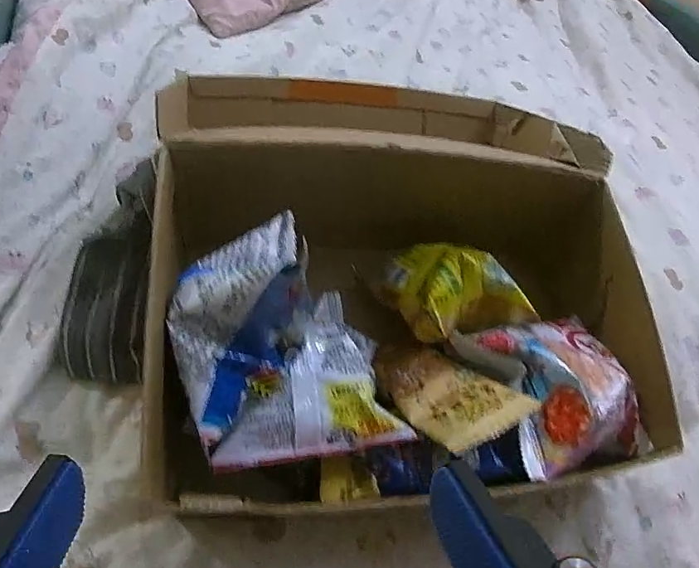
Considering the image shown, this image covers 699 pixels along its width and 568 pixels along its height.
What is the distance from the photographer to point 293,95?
0.42m

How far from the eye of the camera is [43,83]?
39.8 cm

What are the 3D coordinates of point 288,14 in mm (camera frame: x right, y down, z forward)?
(-82, -442, 752)

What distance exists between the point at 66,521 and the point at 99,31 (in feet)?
1.95

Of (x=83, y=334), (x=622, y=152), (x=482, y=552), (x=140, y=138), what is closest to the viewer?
(x=482, y=552)

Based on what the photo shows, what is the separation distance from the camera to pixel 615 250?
0.30 m

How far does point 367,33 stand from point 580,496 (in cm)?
65.6

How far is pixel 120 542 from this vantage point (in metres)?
0.22

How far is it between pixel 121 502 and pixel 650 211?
0.57 metres

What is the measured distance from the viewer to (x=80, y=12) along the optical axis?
467mm

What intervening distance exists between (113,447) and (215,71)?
469mm

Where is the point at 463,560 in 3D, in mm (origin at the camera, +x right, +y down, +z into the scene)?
(25, 54, 89)

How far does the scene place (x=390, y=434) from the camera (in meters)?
0.25

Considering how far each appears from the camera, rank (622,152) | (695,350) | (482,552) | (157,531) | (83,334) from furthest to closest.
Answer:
(622,152) > (695,350) > (83,334) > (157,531) > (482,552)

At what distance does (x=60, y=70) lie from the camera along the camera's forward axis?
0.43 metres

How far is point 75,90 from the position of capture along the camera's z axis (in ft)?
1.43

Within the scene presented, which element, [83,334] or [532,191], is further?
[532,191]

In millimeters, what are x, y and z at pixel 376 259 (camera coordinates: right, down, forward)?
(19, -17, 360)

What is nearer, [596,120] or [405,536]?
[405,536]

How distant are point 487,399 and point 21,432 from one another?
0.912 ft

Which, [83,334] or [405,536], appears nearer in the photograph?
[405,536]

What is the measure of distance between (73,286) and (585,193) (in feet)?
1.14

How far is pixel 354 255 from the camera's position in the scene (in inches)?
14.12
